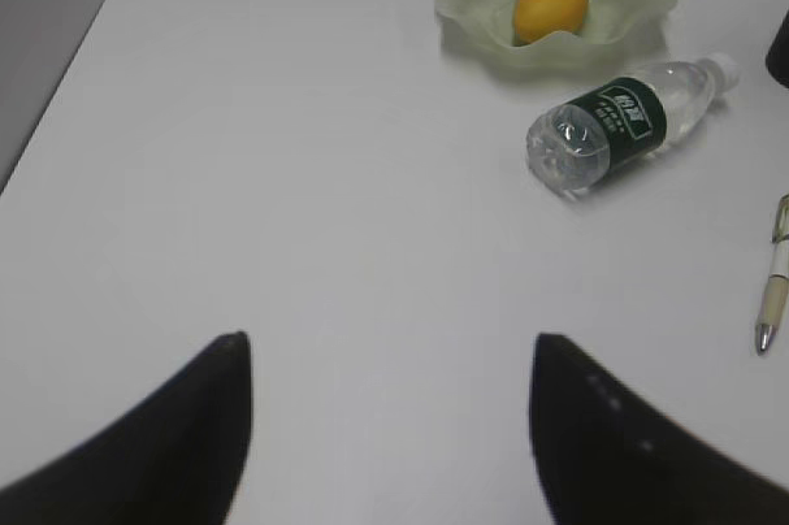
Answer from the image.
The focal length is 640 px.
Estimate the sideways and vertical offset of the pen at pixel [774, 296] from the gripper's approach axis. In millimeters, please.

right 229 and down 108

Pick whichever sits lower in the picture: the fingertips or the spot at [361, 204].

the fingertips

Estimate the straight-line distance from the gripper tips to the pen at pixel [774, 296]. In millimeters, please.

346

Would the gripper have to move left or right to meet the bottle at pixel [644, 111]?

right

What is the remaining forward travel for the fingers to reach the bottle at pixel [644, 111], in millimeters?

324

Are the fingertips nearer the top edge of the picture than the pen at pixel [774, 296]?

no

